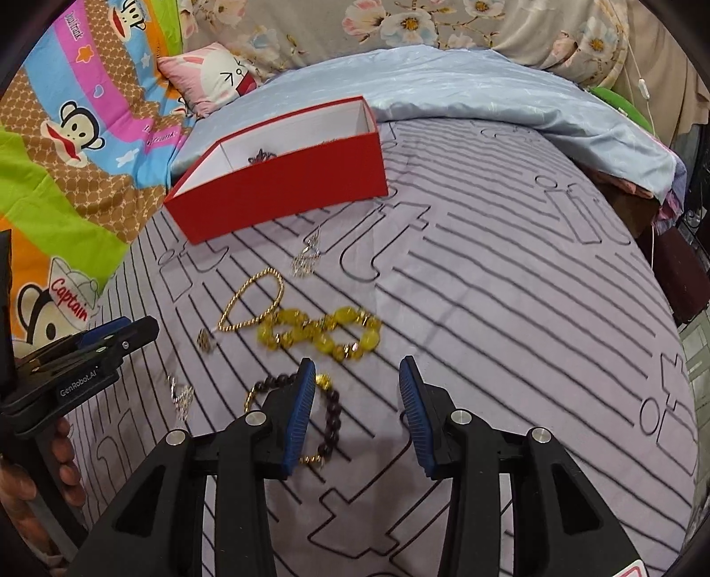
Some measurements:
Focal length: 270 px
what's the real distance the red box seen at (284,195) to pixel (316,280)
Approx. 9.7 cm.
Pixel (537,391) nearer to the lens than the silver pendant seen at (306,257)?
Yep.
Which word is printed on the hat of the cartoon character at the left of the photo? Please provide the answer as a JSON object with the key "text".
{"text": "Captain"}
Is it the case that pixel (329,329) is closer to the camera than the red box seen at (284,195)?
Yep.
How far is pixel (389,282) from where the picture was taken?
Approx. 18.7 cm.
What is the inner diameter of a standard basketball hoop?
18 inches (about 46 cm)
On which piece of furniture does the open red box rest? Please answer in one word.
Bed
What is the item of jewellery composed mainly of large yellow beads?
A beaded bracelet
